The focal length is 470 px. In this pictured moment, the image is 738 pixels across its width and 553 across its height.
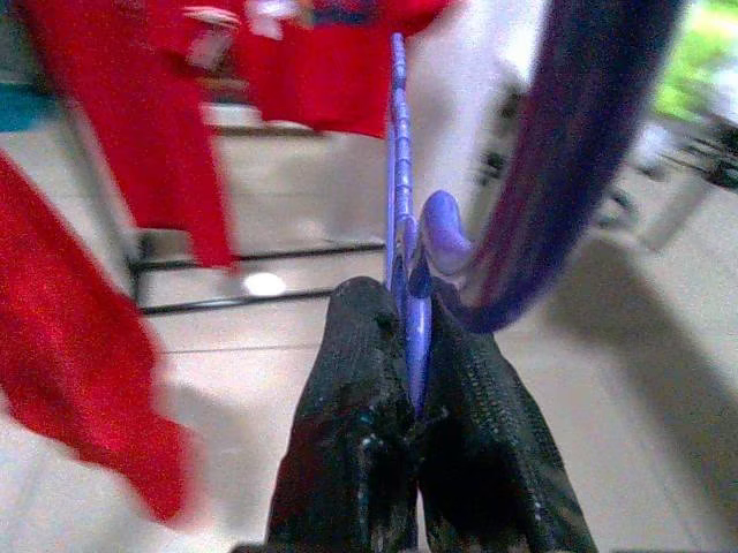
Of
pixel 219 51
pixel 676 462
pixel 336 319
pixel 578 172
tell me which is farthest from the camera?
pixel 676 462

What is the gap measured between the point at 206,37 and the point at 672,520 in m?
1.047

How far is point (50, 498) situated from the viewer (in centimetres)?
74.2

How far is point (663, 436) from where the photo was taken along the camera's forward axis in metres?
0.909

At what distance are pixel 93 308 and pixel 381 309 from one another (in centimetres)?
34.4

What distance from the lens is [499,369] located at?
65 mm

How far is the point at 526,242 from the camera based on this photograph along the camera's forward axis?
55 mm

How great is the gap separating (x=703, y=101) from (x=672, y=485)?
714 millimetres

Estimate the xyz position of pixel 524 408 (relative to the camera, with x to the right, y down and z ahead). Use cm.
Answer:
(2.0, 1.8, 6.1)

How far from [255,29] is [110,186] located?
0.390m

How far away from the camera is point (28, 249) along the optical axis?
0.288 metres

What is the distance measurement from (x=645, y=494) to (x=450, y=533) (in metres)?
0.977

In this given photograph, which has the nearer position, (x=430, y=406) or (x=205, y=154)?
(x=430, y=406)

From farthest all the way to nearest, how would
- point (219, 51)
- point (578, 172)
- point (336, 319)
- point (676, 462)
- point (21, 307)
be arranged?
point (676, 462)
point (219, 51)
point (21, 307)
point (336, 319)
point (578, 172)

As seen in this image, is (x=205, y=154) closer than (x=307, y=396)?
No

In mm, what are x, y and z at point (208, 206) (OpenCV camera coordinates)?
(-275, -110, 798)

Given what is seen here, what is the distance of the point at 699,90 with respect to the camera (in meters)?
0.450

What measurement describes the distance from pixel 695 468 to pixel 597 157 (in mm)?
1074

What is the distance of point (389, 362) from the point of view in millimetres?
65

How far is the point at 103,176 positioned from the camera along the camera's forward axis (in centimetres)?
83.1

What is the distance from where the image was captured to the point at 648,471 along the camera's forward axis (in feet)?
2.808

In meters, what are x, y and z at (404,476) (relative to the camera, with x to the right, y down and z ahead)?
(0.005, 0.027, 0.061)

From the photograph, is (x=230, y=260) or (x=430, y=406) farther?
(x=230, y=260)
